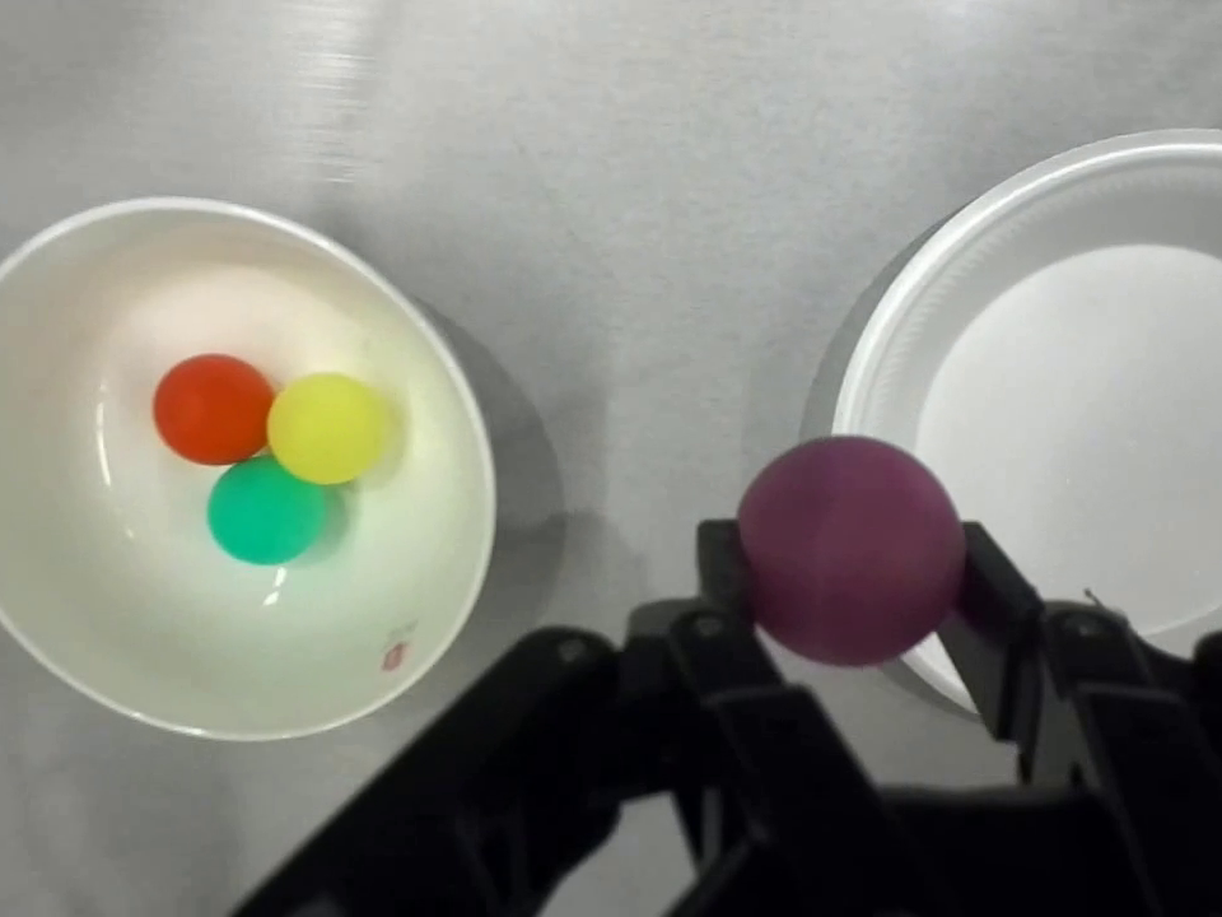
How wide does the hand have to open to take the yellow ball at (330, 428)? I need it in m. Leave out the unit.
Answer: 0.04
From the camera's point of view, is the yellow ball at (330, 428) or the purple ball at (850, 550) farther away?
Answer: yellow ball
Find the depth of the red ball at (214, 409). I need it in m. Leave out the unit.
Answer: 0.32
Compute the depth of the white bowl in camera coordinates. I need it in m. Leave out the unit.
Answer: 0.32
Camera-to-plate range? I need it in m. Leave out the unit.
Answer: 0.35
